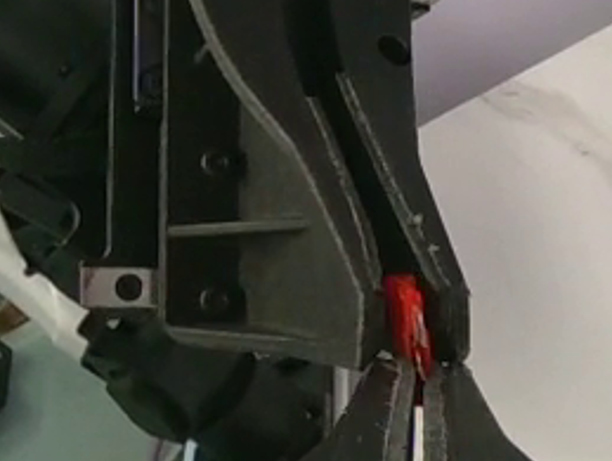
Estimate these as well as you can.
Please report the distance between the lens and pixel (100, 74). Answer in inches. 12.8 in.
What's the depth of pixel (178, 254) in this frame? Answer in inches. 7.4 in.
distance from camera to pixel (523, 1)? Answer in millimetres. 705 mm.
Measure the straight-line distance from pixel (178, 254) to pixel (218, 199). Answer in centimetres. 1.4 cm.
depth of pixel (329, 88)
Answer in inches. 7.3 in.
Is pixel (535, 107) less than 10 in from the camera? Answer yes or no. No.
